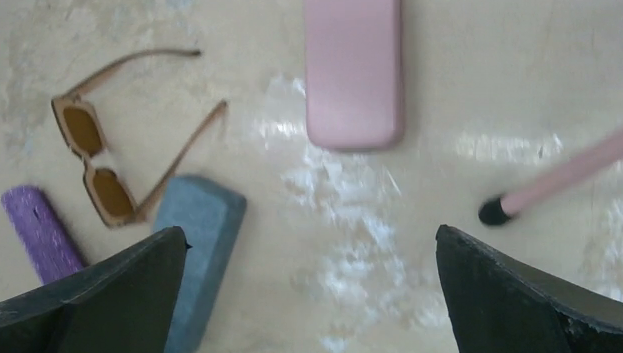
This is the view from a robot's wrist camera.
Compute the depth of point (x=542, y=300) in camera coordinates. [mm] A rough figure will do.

Approx. 83mm

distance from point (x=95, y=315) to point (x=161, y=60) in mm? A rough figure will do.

Approx. 372mm

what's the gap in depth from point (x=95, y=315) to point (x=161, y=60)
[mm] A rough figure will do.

Approx. 330mm

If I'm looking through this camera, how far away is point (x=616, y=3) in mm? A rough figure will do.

Approx. 277mm

